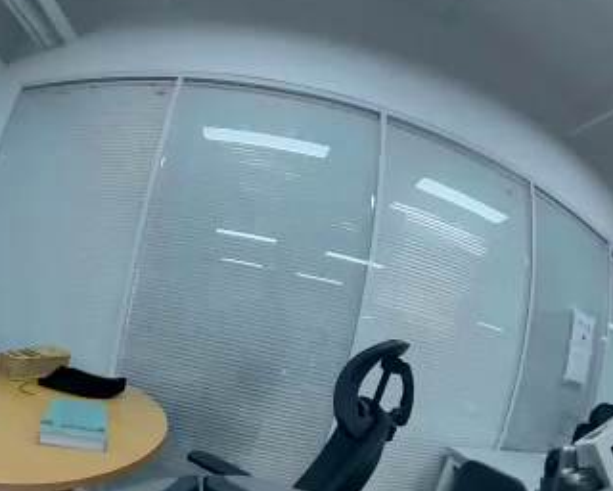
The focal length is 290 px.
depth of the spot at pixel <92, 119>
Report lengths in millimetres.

1275 millimetres

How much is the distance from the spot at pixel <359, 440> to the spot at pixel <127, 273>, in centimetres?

116.0 centimetres

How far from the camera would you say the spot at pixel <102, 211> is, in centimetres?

116.2 centimetres

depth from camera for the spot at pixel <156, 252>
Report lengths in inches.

46.3 inches

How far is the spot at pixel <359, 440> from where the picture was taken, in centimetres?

37.9 centimetres

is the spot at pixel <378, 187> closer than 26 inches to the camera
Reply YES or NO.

NO

